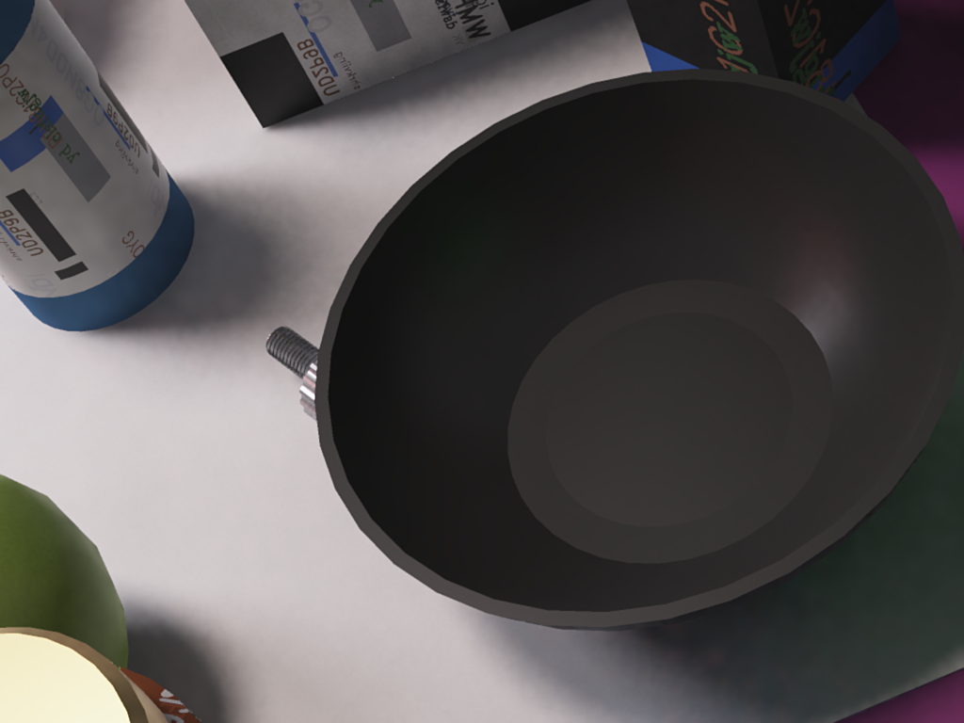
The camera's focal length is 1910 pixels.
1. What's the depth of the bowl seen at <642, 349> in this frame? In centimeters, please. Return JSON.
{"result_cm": 41.6}
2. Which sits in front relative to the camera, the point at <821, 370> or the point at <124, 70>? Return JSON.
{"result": "point at <821, 370>"}
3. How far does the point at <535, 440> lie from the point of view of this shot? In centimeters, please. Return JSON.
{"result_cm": 41.1}
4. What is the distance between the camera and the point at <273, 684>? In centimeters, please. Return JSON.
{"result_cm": 40.2}
